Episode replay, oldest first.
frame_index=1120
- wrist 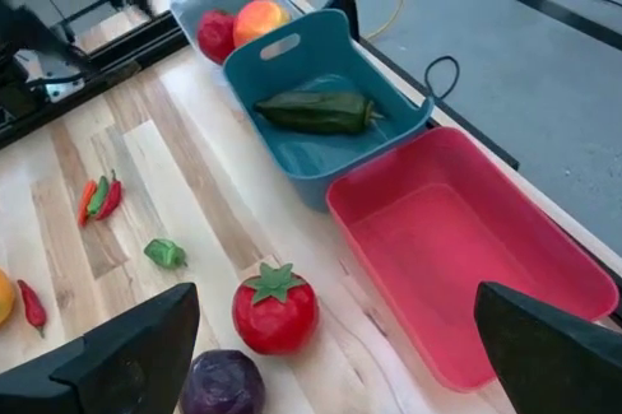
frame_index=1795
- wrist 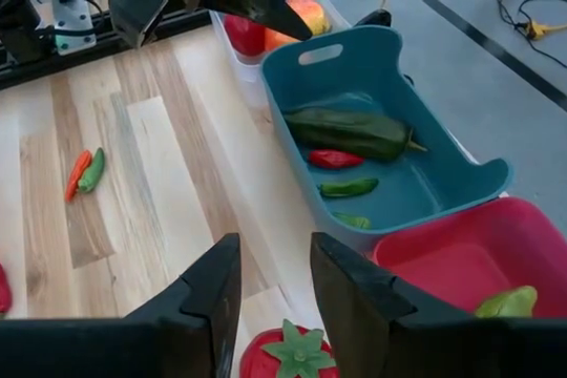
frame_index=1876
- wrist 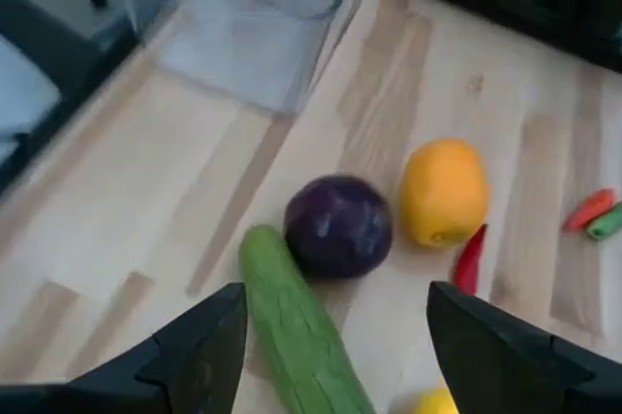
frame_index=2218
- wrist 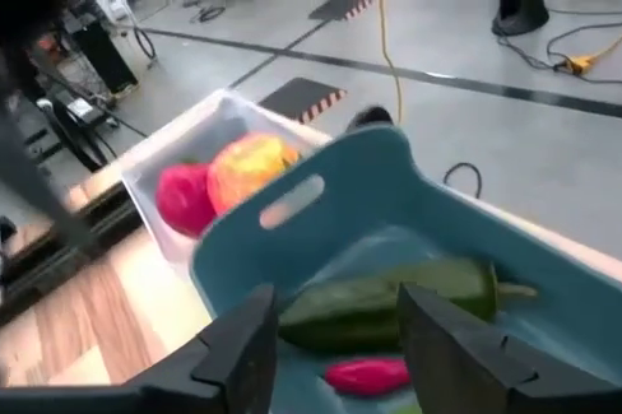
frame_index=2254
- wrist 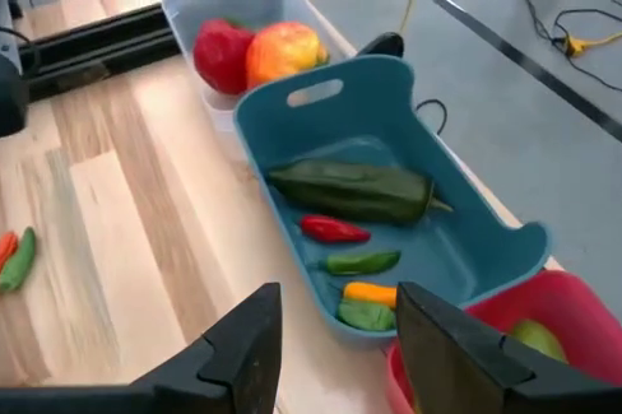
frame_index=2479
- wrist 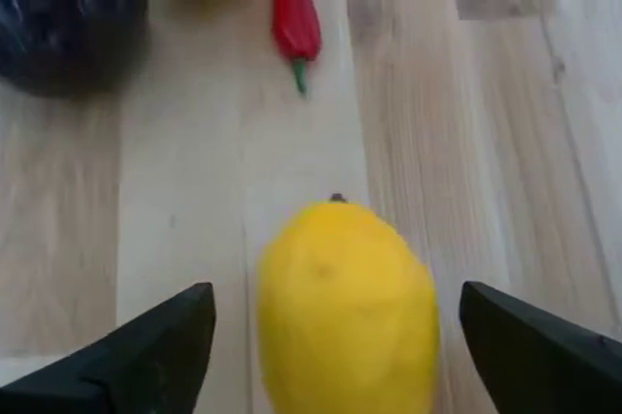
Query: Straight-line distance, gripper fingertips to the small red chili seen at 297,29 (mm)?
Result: From the fingertips, the distance to the small red chili seen at 297,29 comes to 102 mm.
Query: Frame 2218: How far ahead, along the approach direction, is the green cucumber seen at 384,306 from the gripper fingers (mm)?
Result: The gripper's remaining advance to be level with the green cucumber seen at 384,306 is 96 mm.
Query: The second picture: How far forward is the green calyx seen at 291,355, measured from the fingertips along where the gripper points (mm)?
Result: Depth-wise, along the approach, the green calyx seen at 291,355 lies in front of the fingers by 66 mm.
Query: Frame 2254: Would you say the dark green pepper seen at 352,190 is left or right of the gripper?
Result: The lateral correction needed for the dark green pepper seen at 352,190 is to the right.
